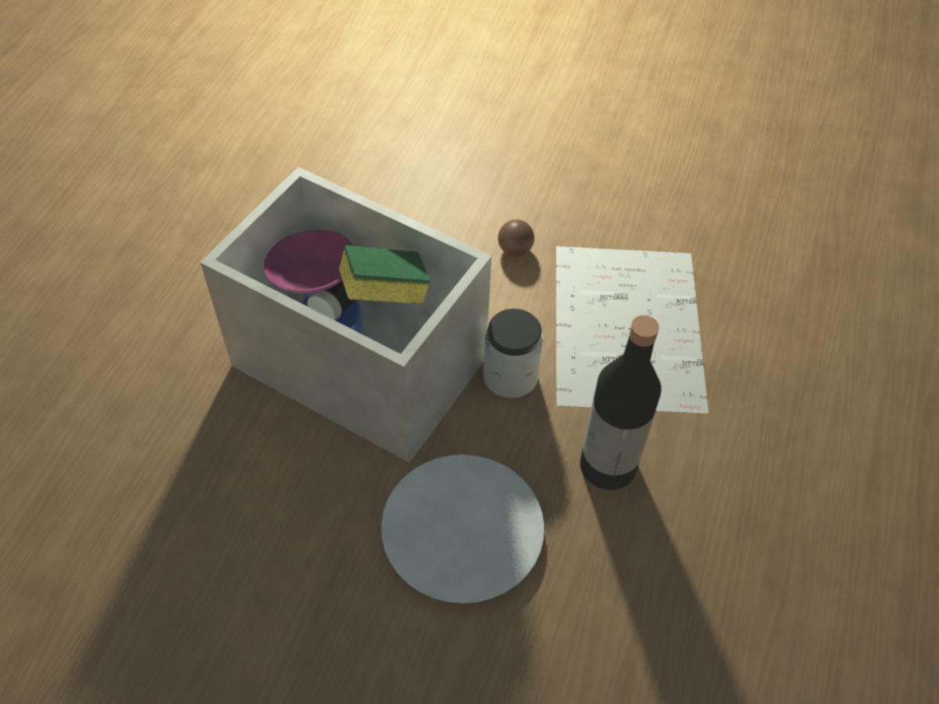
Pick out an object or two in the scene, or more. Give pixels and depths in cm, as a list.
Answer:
- plate (462, 529): 123.8 cm

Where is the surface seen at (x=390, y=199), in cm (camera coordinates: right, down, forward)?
(-12.9, -24.6, 158.5)

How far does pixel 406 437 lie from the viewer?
1.25m

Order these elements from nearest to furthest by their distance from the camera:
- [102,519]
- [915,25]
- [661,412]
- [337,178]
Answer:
[102,519] → [661,412] → [337,178] → [915,25]

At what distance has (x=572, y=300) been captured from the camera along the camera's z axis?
1467 mm

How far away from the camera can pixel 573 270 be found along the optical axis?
1503 millimetres

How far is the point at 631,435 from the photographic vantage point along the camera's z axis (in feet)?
3.84

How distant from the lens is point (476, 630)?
116.5 centimetres

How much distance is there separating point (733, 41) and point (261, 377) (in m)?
1.12

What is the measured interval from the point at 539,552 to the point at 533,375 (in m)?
0.25

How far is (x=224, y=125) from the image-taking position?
66.27 inches

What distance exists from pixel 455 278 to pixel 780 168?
27.10 inches

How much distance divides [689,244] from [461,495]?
0.57 metres

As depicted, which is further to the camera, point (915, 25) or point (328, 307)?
point (915, 25)

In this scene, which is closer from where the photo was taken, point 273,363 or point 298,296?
point 273,363

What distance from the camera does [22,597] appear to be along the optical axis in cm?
117.8

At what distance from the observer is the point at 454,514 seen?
4.102 ft

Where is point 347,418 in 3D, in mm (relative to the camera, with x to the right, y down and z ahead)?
(-162, 89, 1304)
